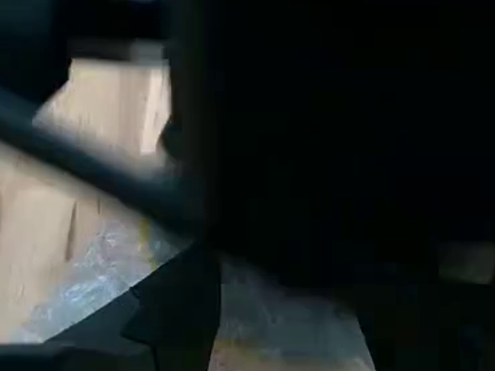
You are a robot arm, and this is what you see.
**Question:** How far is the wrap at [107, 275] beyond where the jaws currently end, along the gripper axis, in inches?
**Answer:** 3.5 inches.

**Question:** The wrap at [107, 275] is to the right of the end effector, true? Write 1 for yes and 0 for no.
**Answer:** 0

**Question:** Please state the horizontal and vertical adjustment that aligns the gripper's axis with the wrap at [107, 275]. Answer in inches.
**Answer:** Left by 3.2 inches, down by 2.3 inches.

